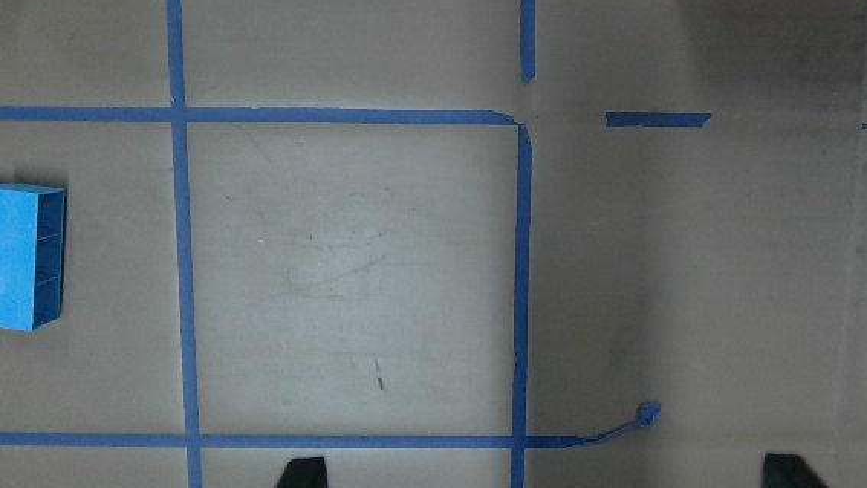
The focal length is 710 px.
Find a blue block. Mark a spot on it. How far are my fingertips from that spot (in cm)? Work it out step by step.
Where the fingertips would meet: at (548, 463), depth ~ 16.0 cm
Blue block: at (29, 256), depth ~ 47.1 cm
Ahead = object depth - fingertip depth = 47.1 - 16.0 = 31.1 cm
Right of the fingertips ~ -32.1 cm
Down from the fingertips ~ -2.6 cm
Total distance = sqrt(ahead**2 + right**2 + down**2) = sqrt(31.1**2 + (-32.1)**2 + (-2.6)**2) = 44.8 cm
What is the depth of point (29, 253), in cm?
47.1
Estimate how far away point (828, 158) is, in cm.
50.3
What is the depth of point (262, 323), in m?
0.51
